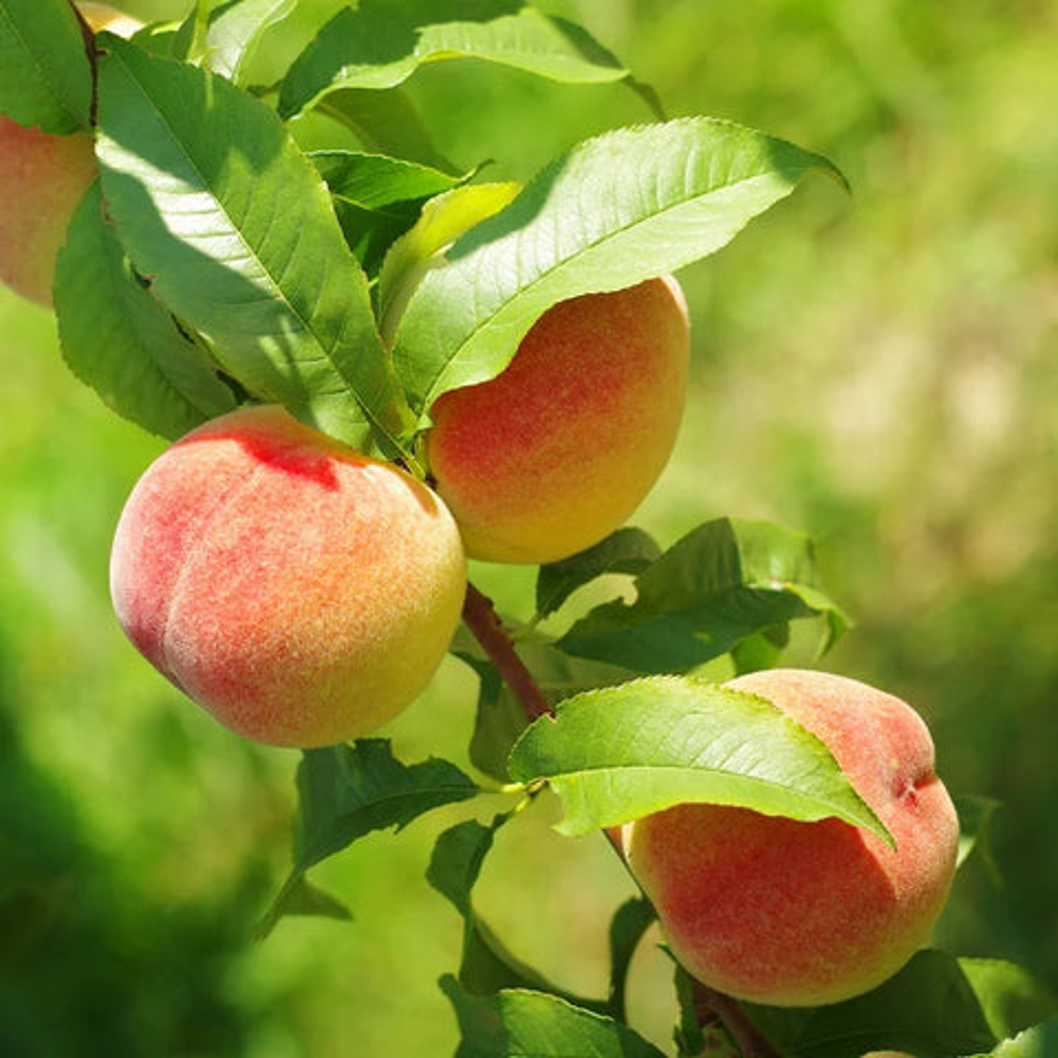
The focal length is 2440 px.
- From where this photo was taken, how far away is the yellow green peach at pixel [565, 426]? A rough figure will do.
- Roughly 48 cm.
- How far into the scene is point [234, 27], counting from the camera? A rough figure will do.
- Roughly 50 cm.
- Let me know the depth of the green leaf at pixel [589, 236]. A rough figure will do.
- Roughly 46 cm.
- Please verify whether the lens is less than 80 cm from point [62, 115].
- Yes.
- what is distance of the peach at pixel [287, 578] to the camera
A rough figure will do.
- Roughly 45 cm.
